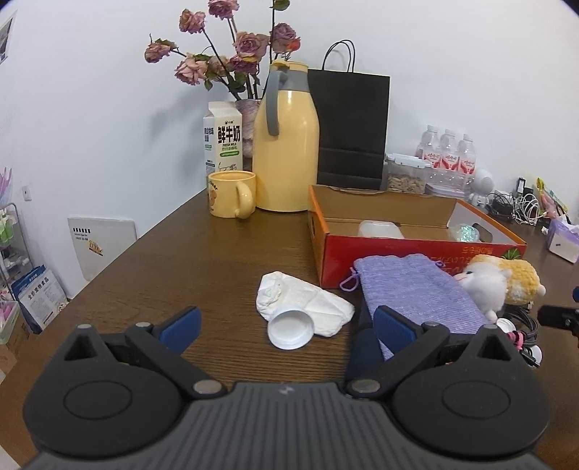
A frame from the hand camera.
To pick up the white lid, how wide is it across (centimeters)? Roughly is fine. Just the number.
4
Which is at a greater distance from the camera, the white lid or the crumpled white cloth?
crumpled white cloth
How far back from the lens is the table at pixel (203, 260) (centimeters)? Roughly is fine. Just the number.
36
